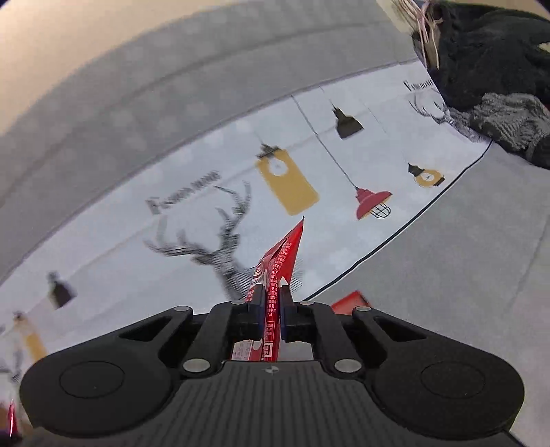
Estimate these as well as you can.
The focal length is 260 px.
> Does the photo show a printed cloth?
Yep
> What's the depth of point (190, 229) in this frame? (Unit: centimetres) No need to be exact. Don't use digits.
Thirty-eight centimetres
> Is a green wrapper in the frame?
Nope
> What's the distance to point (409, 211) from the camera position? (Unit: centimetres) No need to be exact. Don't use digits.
Thirty-seven centimetres
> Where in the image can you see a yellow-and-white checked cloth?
Yellow-and-white checked cloth not visible
